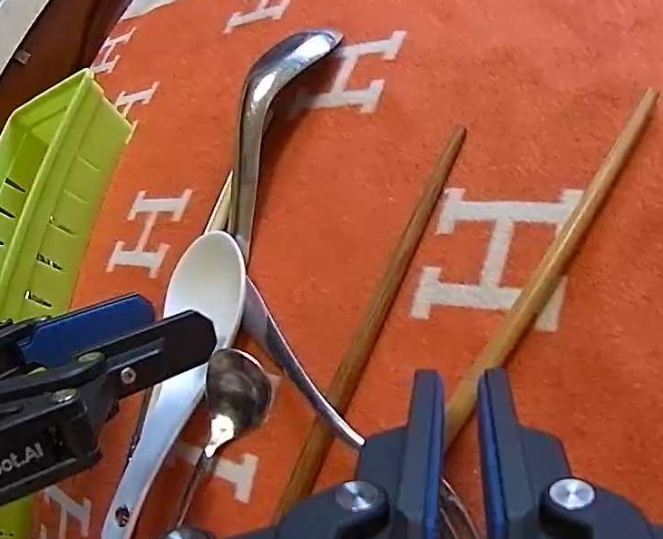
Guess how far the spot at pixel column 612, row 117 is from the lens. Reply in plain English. I'd estimate 15.5 centimetres.
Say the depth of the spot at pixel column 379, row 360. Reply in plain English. That's 16.8 centimetres.
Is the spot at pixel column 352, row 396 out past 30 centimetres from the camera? No
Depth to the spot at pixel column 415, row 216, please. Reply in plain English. 17.8 centimetres from the camera.
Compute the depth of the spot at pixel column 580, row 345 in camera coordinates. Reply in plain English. The camera is 13.6 centimetres from the spot at pixel column 580, row 345.
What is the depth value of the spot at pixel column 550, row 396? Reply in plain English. The spot at pixel column 550, row 396 sits about 13.6 centimetres away.
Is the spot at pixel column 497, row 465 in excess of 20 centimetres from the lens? No
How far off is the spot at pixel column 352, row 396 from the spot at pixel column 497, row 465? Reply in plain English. Roughly 8.3 centimetres in a straight line.
